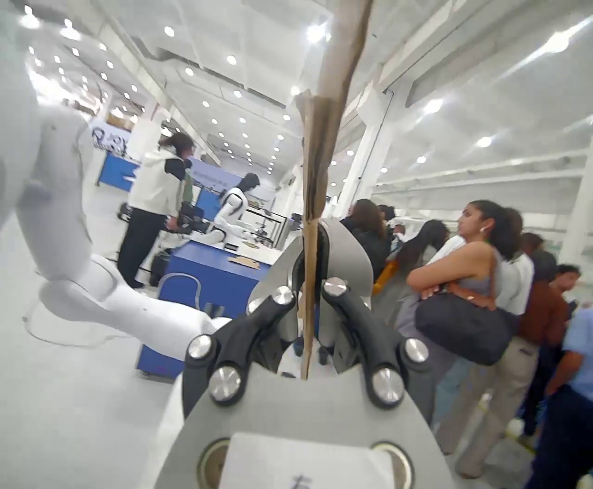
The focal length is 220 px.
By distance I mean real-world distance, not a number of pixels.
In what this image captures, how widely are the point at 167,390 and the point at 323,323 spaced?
1.63m

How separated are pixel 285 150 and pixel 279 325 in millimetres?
7404

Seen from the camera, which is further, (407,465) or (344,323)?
(344,323)

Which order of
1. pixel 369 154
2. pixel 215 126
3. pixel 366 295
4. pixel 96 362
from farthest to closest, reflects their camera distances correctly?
1. pixel 215 126
2. pixel 369 154
3. pixel 96 362
4. pixel 366 295

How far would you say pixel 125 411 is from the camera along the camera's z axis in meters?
0.94

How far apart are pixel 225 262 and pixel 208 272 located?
16.7 centimetres

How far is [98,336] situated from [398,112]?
17.348ft

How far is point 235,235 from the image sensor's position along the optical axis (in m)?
2.09

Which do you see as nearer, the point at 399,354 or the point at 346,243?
the point at 399,354

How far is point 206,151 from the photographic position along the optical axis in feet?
22.71

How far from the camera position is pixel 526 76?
2.99 m

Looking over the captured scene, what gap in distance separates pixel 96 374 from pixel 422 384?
1664 millimetres

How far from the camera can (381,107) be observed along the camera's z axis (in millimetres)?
4314

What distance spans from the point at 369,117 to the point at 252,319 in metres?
4.90

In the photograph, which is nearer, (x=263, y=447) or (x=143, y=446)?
(x=263, y=447)

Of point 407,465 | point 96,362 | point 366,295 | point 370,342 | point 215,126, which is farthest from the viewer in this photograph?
point 215,126

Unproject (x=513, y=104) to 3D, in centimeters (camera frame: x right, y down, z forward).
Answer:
(317.7, -197.4, 339.3)

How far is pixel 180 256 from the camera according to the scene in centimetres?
114.9

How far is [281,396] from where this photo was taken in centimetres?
5.5

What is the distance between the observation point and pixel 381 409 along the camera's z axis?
0.05m

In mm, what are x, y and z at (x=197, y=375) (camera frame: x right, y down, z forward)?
(-33, 43, 62)

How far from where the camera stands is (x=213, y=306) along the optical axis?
1.24 meters

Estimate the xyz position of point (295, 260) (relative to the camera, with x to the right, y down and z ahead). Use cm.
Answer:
(-0.6, 1.4, 10.4)
